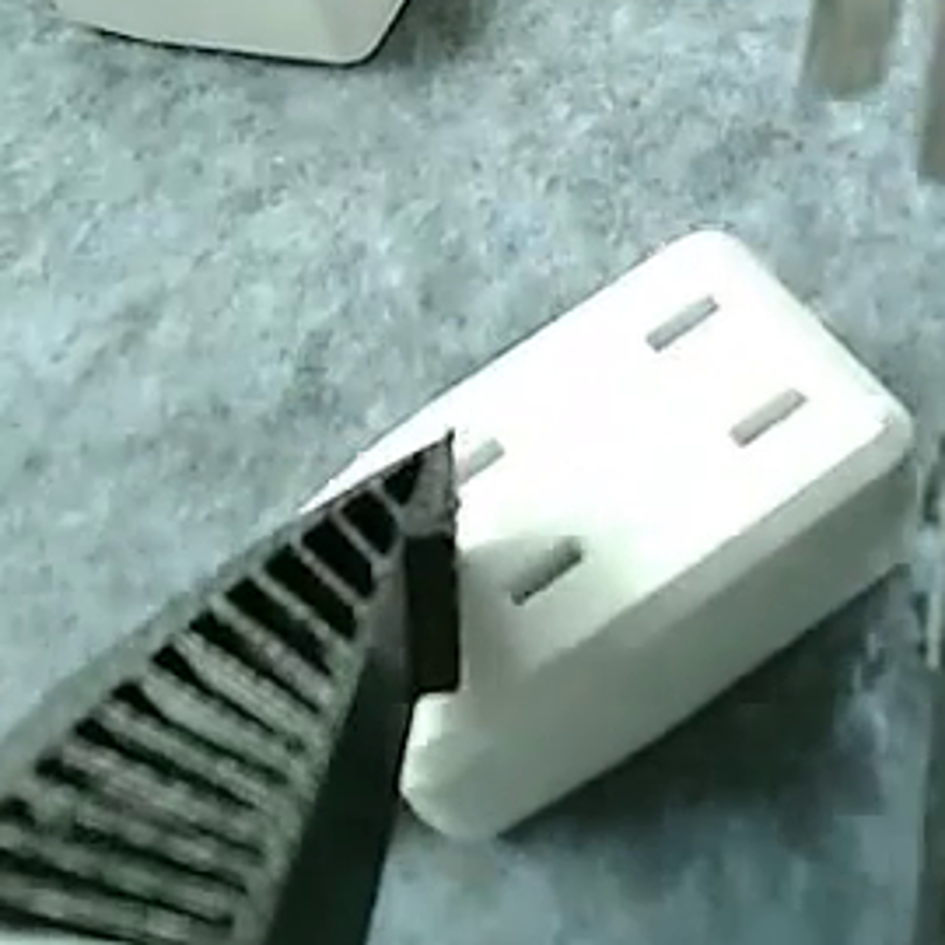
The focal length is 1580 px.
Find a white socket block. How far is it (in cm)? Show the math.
Pixel: (680, 463)
Endpoints: (493, 361), (715, 693)
Apparent size = √((715 − 493)² + (693 − 361)²) = 399 px
Real size ≈ 3.3 cm
Depth = focal length × real size / apparent size = 1580 × 3.3 / 399 = 13.1 cm
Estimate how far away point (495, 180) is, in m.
0.172
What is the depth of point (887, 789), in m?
0.124
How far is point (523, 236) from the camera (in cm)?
16.6
